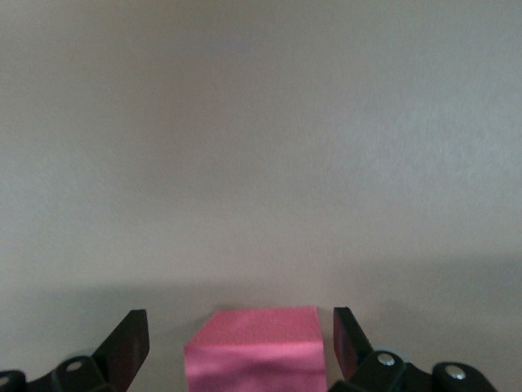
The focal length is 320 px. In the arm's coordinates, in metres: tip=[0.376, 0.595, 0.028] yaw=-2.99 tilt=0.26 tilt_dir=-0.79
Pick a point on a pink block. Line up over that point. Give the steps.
Pink block: at (247, 350)
Going straight down, the gripper lands at: (252, 298)
Offset right in the picture ≈ 0.008 m
Offset up in the picture ≈ -0.008 m
Picture right, in the arm's axes = (cos(yaw), sin(yaw)) = (cos(-2.99), sin(-2.99)) = (-0.989, -0.151)
Picture up, in the arm's axes = (-sin(yaw), cos(yaw)) = (0.151, -0.989)
Move = offset right * picture right + offset up * picture up = 0.008 * (-0.989, -0.151) + (-0.008) * (0.151, -0.989) = (-0.009, 0.007) m
New position = tip + move = (0.376, 0.595) + (-0.009, 0.007) = (0.367, 0.602) m
Length of the move = sqrt((-0.009)^2 + 0.007^2) = 0.011 m
Lined up already (within 0.02 m)? 0.011 < 0.02, so yes
